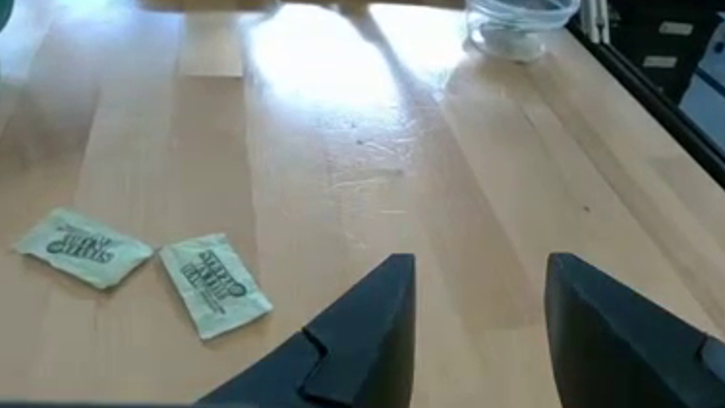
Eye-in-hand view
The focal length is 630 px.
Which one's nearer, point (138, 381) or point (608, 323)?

It looks like point (608, 323) is nearer.

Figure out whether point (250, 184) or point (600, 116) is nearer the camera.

Point (250, 184), by the look of it.

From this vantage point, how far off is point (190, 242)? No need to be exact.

Roughly 33 centimeters from the viewpoint.

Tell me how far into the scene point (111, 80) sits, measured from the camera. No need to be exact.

I'd say 44 centimeters.

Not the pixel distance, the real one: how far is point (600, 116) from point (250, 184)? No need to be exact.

Approximately 29 centimeters.

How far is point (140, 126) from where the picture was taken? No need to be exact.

Around 40 centimeters.

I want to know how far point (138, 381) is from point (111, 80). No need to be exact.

approx 25 centimeters

